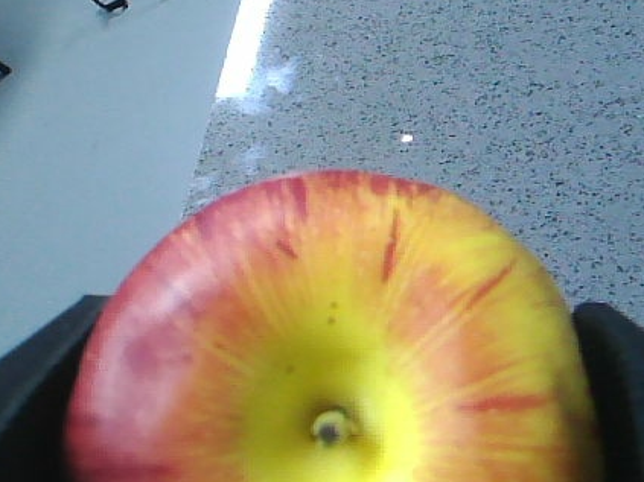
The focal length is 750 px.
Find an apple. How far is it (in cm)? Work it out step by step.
Position in the image: (337, 365)
Endpoints: (81, 362), (580, 362)
Apparent size = 580 - 81 = 499 px
Physical size ≈ 6.3 cm
Distance from the camera = focal length * physical size / apparent size = 750 * 6.3 / 499 = 9.5 cm
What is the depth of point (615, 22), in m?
0.476
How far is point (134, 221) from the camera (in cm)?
146.4
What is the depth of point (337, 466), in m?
0.089
